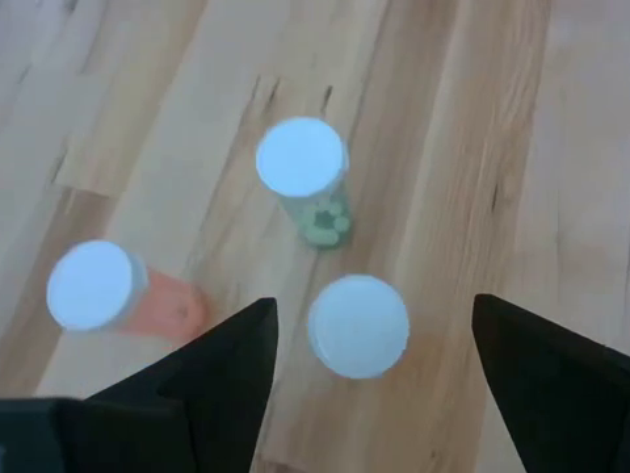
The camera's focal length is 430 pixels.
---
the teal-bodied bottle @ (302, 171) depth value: 12.4 cm
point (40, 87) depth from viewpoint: 23.3 cm
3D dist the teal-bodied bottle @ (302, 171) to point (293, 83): 10.2 cm
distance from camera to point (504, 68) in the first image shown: 19.4 cm
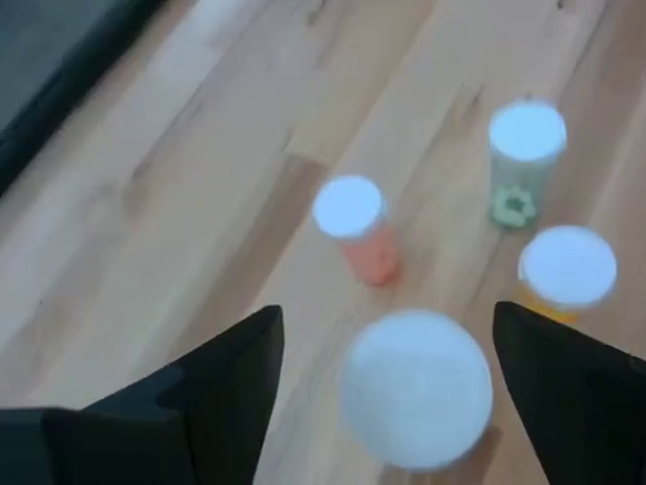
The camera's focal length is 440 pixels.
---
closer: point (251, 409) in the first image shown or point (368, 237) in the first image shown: Point (251, 409) in the first image shown
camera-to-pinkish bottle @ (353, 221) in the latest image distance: 16.0 cm
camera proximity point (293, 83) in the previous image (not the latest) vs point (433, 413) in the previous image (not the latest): Point (433, 413) in the previous image (not the latest)
